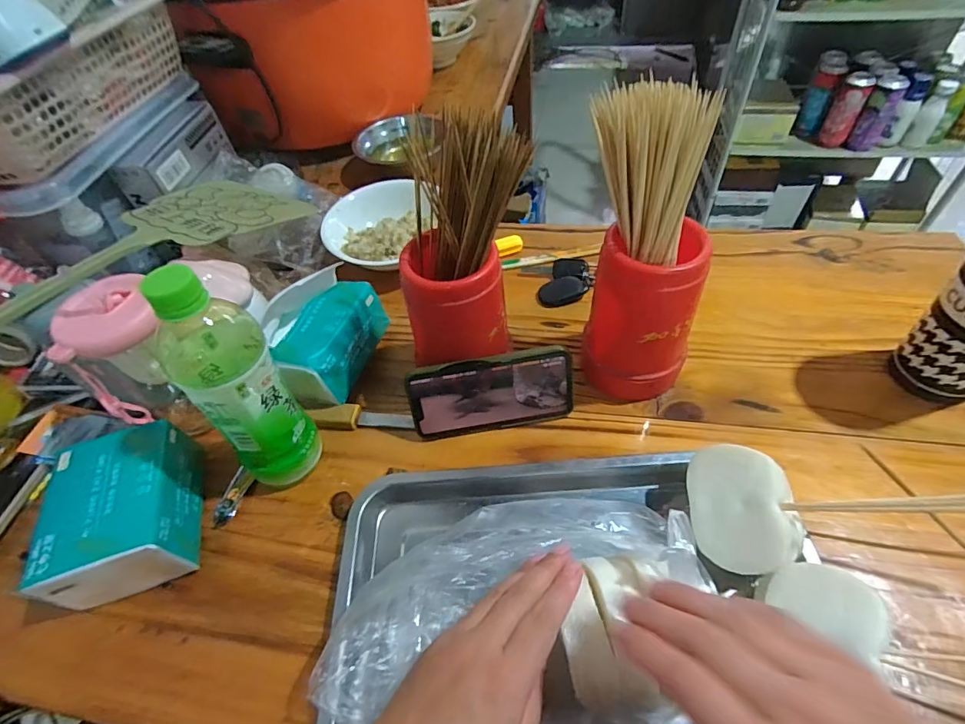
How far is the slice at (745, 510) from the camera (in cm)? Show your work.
Edges: (743, 446), (743, 575)
Physical size ~ 9.0 cm
Size in pixels = 575 - 446 = 129 px
Focal length ~ 470 px
Distance from the camera = focal length * physical size / size in pixels = 470 * 9.0 / 129 = 32.8 cm
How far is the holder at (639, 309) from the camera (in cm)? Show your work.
Edges: (685, 218), (639, 400)
Physical size ~ 16.4 cm
Size in pixels = sqrt((685 - 639)**2 + (400 - 218)**2) = 188 px
Distance from the camera = focal length * physical size / size in pixels = 470 * 16.4 / 188 = 41.0 cm
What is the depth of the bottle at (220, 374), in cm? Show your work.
Edges: (147, 275), (313, 468)
Physical size ~ 19.5 cm
Size in pixels = sqrt((313 - 147)**2 + (468 - 275)**2) = 255 px
Distance from the camera = focal length * physical size / size in pixels = 470 * 19.5 / 255 = 35.9 cm
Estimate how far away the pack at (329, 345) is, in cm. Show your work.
Edges: (375, 292), (293, 394)
Physical size ~ 13.1 cm
Size in pixels = sqrt((375 - 293)**2 + (394 - 292)**2) = 131 px
Distance from the camera = focal length * physical size / size in pixels = 470 * 13.1 / 131 = 47.0 cm
